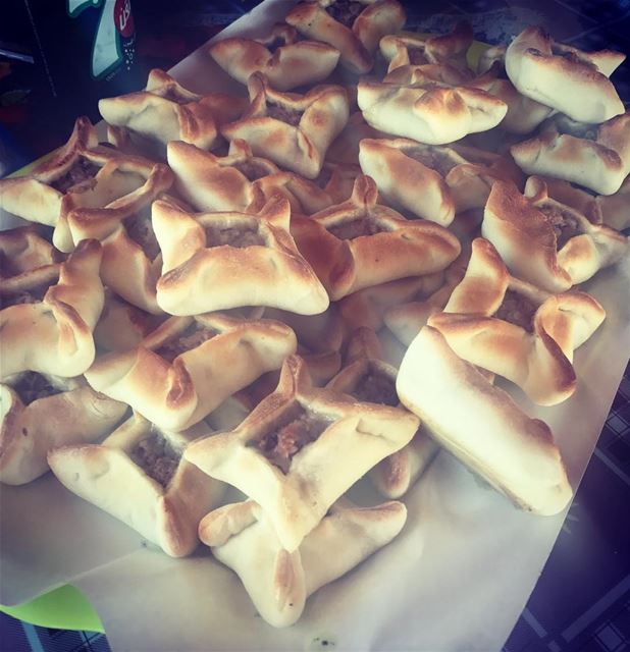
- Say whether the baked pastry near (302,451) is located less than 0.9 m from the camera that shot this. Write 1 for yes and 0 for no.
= 1
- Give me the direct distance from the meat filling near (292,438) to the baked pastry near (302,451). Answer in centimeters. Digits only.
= 0.8
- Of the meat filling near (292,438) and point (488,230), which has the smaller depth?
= meat filling near (292,438)
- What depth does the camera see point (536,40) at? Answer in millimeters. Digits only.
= 551
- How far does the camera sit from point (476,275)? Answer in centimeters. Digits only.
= 47.2
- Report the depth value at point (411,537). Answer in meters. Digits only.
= 0.440
